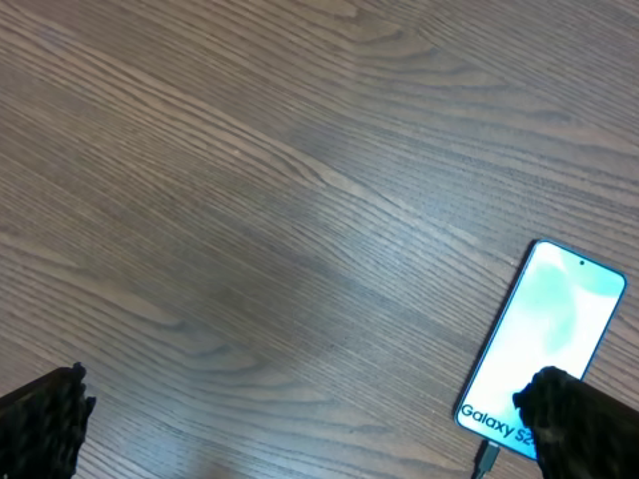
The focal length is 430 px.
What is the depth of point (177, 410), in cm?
34.4
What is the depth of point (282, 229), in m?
0.341
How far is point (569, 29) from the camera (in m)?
0.334
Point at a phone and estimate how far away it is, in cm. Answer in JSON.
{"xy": [565, 298], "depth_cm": 32.8}
